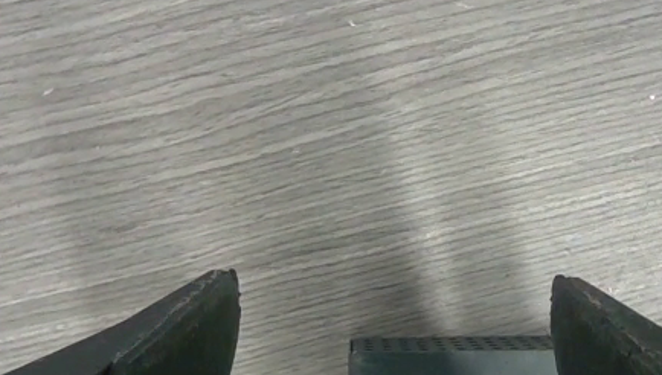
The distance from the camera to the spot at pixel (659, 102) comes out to 0.197 m.
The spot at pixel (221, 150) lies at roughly 0.202 m from the camera.
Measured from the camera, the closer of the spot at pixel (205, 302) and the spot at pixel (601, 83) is the spot at pixel (205, 302).
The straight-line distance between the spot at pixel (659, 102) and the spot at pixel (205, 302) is 0.153 m.
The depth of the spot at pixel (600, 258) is 0.195 m.
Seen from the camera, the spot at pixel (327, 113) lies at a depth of 0.201 m.
